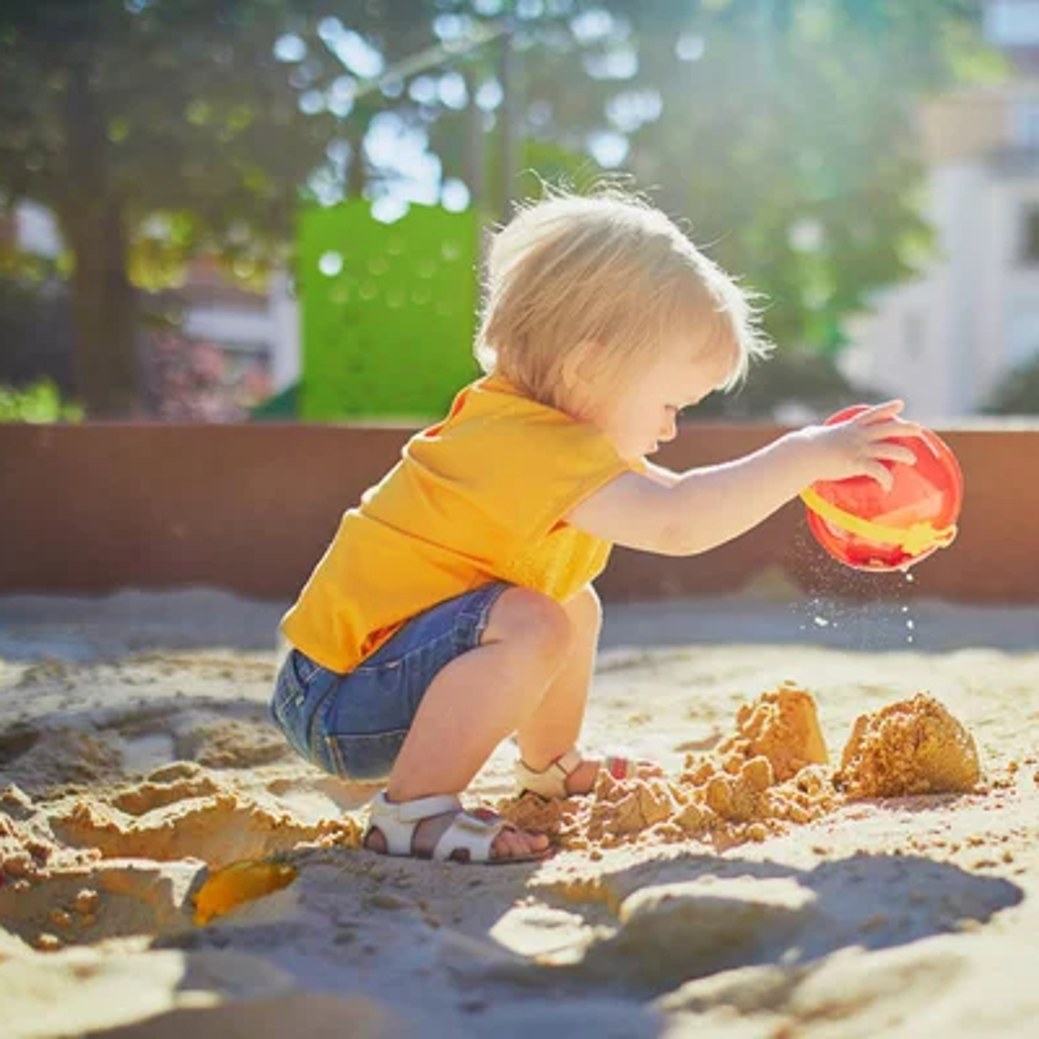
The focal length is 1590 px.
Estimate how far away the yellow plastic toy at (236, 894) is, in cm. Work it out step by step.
Endpoints: (192, 916), (295, 867)
True size ~ 13.4 cm
Size in the image = sqrt((295 - 192)**2 + (916 - 867)**2) = 114 px
Distance = focal length * true size / size in the image = 1590 * 13.4 / 114 = 186.9 cm
